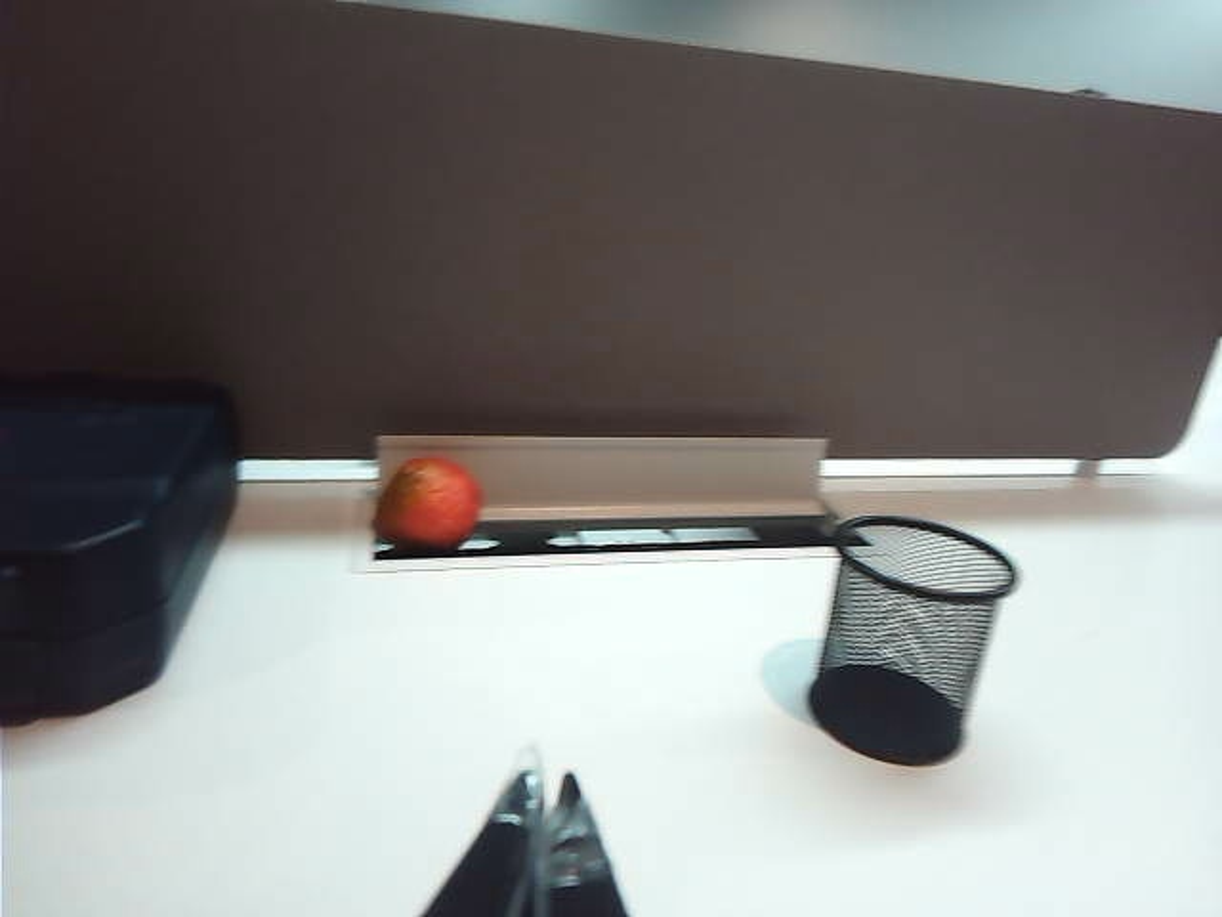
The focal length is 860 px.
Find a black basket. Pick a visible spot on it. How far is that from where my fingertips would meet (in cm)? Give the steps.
Where the fingertips would meet: at (542, 808), depth ≈ 9.5 cm
Black basket: at (898, 631), depth ≈ 41.9 cm
Forward = object depth − fingertip depth = 41.9 − 9.5 = 32.4 cm
Right of the fingertips ≈ 14.0 cm
Down from the fingertips ≈ 4.4 cm
Total distance = √(forward² + right² + down²) = √(32.4² + 14.0² + 4.4²) = 35.6 cm
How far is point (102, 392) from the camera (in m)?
0.57
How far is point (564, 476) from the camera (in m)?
0.69
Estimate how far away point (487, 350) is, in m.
0.67
